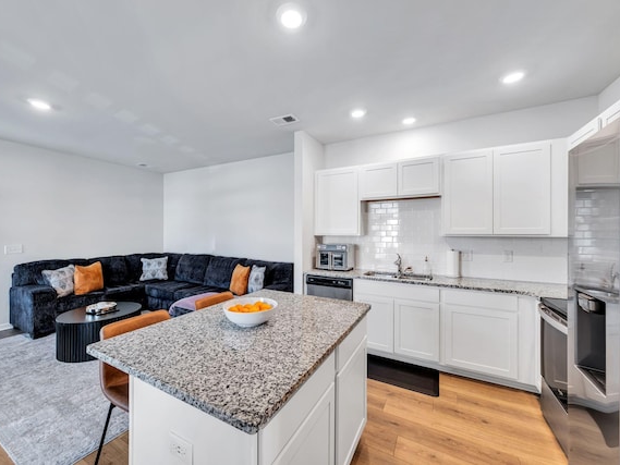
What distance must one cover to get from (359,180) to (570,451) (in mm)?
2698

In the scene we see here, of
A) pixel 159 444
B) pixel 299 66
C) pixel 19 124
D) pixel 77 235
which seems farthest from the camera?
pixel 77 235

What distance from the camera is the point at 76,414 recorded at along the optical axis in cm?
200

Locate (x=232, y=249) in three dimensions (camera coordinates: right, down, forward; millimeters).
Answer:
(-1450, 322, 5047)

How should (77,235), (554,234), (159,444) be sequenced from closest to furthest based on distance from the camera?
(159,444), (554,234), (77,235)

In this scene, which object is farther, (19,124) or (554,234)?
(19,124)

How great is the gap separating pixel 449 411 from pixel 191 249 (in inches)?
196

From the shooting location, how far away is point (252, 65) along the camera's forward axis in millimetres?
2075

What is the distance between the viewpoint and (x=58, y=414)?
199 centimetres

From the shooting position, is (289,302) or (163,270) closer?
(289,302)

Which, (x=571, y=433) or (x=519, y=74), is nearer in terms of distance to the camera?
(x=571, y=433)

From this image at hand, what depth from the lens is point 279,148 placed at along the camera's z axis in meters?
4.21

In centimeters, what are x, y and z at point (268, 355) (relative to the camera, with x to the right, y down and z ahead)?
(-18, 51, 114)

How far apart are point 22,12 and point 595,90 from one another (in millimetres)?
4301

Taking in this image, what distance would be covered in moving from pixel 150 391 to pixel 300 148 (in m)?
2.94

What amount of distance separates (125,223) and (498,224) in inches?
232

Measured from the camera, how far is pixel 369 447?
1.82m

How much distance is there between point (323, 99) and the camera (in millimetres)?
2626

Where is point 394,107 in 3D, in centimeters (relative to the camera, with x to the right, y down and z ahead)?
(85, -126, 281)

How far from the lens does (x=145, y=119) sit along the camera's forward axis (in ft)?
9.93

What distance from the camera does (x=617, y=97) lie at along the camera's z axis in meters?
2.33

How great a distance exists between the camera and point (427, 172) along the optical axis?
9.90 ft

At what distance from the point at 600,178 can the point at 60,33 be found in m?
3.07
